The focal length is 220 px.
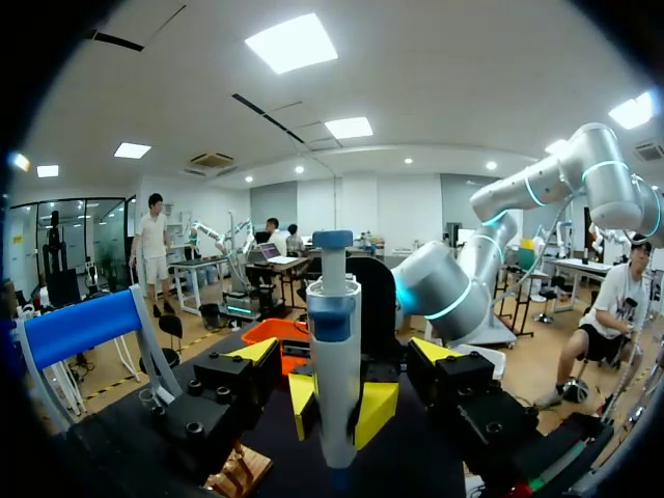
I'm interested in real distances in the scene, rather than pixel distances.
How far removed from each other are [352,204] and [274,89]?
3546 millimetres

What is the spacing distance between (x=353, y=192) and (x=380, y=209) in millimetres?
755

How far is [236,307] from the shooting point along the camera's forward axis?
2.54 metres

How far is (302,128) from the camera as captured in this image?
274.3 cm

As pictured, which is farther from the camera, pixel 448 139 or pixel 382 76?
pixel 448 139

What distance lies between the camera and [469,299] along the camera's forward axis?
29.8 centimetres

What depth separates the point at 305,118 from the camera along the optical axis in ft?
8.11

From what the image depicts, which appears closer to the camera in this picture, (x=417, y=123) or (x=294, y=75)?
(x=294, y=75)

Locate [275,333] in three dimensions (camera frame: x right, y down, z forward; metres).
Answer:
(-0.201, 0.224, 0.616)

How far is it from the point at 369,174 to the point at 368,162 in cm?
71.9

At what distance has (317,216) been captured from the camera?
5668 mm

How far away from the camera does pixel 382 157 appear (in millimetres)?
3882

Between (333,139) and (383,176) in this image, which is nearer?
(333,139)

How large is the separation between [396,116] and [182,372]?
3.21 m

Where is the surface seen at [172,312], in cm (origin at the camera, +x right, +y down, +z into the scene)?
(-257.8, 81.7, 254.8)

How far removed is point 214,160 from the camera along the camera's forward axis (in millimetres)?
3378

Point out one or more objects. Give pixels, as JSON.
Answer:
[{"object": "pipette", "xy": [334, 374]}]

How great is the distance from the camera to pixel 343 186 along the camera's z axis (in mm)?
5078
